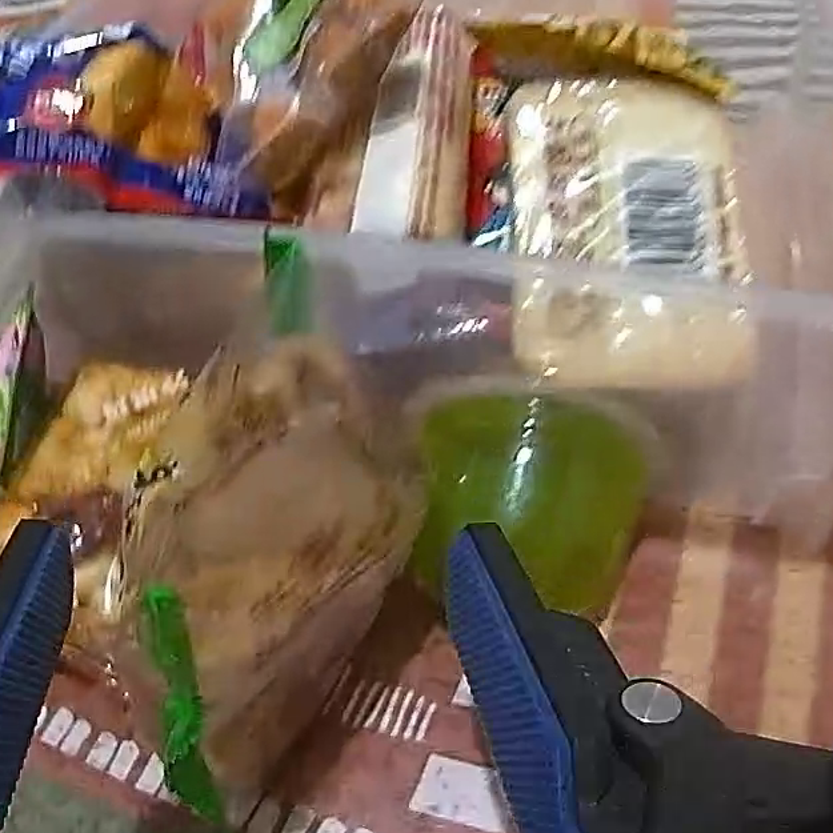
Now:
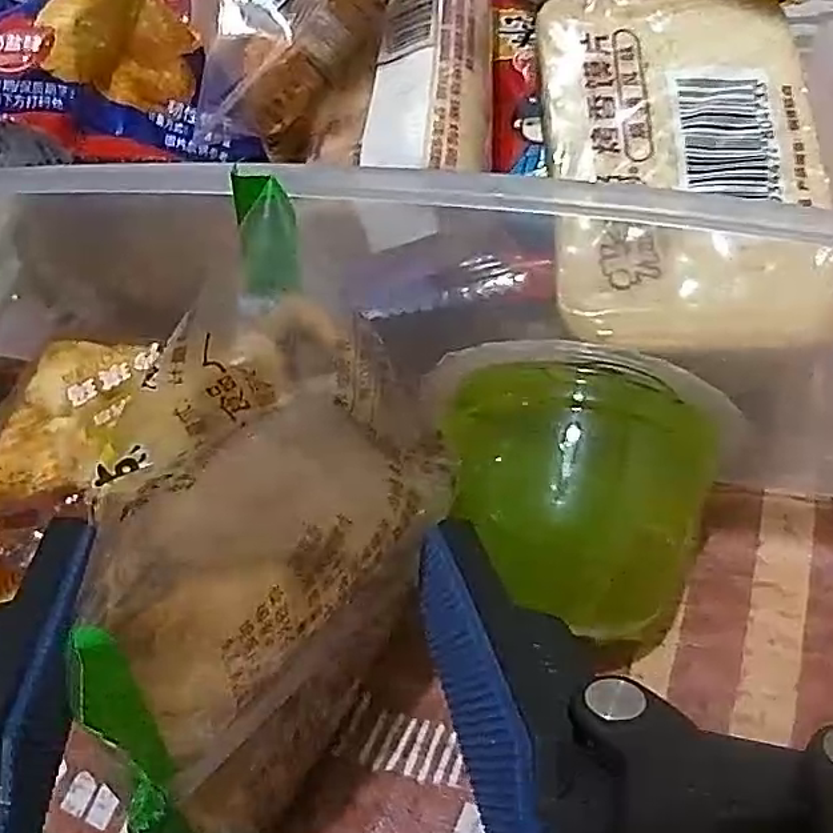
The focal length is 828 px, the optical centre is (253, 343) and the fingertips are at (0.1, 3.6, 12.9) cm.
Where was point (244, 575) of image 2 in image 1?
[259, 564]
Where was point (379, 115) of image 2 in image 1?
[370, 179]
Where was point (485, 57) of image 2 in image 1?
[463, 128]
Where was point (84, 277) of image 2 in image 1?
[107, 305]
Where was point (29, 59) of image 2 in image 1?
[72, 118]
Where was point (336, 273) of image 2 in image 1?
[332, 317]
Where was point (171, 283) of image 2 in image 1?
[186, 314]
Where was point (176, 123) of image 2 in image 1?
[194, 177]
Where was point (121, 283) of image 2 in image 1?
[141, 311]
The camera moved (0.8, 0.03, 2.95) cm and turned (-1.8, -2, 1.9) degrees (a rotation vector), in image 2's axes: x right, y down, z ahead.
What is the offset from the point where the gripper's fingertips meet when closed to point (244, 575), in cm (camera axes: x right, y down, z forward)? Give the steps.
In image 1: (259, 564)
Lens distortion: small
Without the rotation = (259, 564) rotated by (1.8, 2, -1.9) degrees = (295, 536)
Parallax in x = 295 − 244 = 51 px
Pixels from centre = 295 − 253 = 42 px
Depth = (focal length × move right − pixels from centre × move ahead) ÷ parallax = (828 × 0.8 − 42 × 2.95) ÷ 51 = (662.4 − 123.9) ÷ 51 = 538.5 ÷ 51 = 10.6 cm
Right of the camera = (x − centre x) × depth ÷ focal length = (244 − 253) × 10.6 ÷ 828 = -0.1 cm
Down from the camera = (y − centre y) × depth ÷ focal length = (575 − 343) × 10.6 ÷ 828 = 3.0 cm
Offset = (right, down, depth) − fingertips = (-0.1, 3.0, 10.6) − (0.1, 3.6, 12.9) = (-0.2, -0.6, -2.3) cm
Would closing now pinch that exact spot? maybe
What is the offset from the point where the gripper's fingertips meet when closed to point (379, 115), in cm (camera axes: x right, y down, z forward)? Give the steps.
In image 1: (370, 179)
Lens distortion: too large to triangulate
Estimated depth ≈ 17.0 cm
Right of the camera ≈ 2.7 cm
Down from the camera ≈ -4.9 cm
Offset = (right, down, depth) − fingertips = (2.7, -4.9, 17.0) − (0.1, 3.6, 12.9) = (2.6, -8.5, 4.1) cm
Would closing now pinch that exact spot? no
